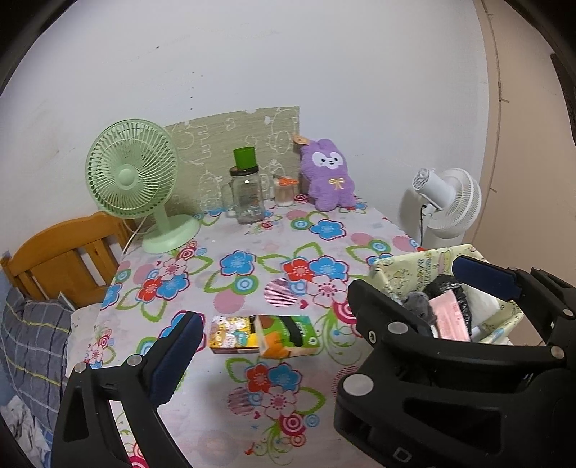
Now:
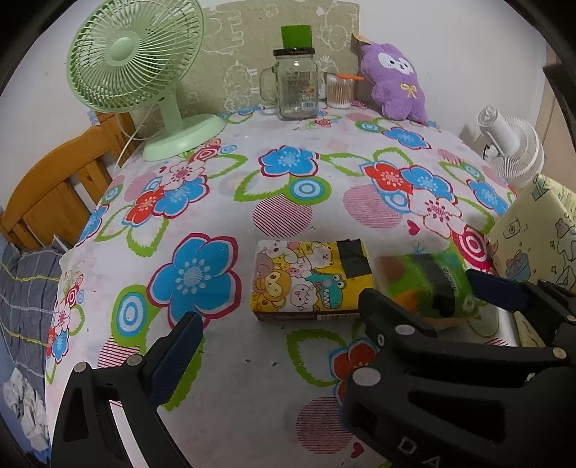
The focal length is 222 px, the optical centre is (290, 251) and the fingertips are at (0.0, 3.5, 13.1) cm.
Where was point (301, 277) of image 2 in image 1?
[230, 333]
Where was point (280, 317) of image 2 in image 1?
[222, 351]
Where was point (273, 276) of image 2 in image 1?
[218, 332]
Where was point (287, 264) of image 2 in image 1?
[225, 327]
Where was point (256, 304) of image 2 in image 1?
[210, 344]
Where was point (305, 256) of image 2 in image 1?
[234, 323]
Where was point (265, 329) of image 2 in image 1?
[216, 357]
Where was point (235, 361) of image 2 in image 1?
[202, 371]
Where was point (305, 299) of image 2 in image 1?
[231, 342]
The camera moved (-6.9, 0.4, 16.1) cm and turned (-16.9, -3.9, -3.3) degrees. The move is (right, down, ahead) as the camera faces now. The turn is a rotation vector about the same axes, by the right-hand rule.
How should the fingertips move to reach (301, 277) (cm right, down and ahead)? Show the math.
Match in image 1: (230, 333)
Lens distortion: too large to triangulate
Depth by eye ≈ 13.0 cm
Right of the camera = (x − centre x) × depth / focal length = (301 − 290) × 13.0 / 222 = 0.6 cm
Down from the camera = (y − centre y) × depth / focal length = (277 − 251) × 13.0 / 222 = 1.5 cm
Offset = (right, down, depth) − fingertips = (0.6, 1.5, 13.0) − (0.0, 3.5, 13.1) = (0.6, -2.0, -0.1) cm
Between the fingers? no
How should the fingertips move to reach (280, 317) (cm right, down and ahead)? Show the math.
Match in image 1: (222, 351)
Lens distortion: too large to triangulate
Depth by eye ≈ 13.0 cm
Right of the camera = (x − centre x) × depth / focal length = (280 − 290) × 13.0 / 222 = -0.6 cm
Down from the camera = (y − centre y) × depth / focal length = (317 − 251) × 13.0 / 222 = 3.9 cm
Offset = (right, down, depth) − fingertips = (-0.6, 3.9, 13.0) − (0.0, 3.5, 13.1) = (-0.6, 0.4, -0.1) cm
Between the fingers? yes
